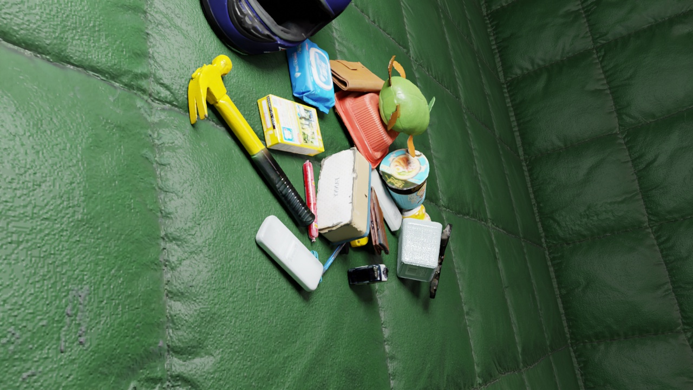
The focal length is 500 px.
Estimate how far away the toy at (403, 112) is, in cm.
108.2
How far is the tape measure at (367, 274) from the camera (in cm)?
93.9
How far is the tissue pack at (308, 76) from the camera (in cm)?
97.5
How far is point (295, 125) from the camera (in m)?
0.87
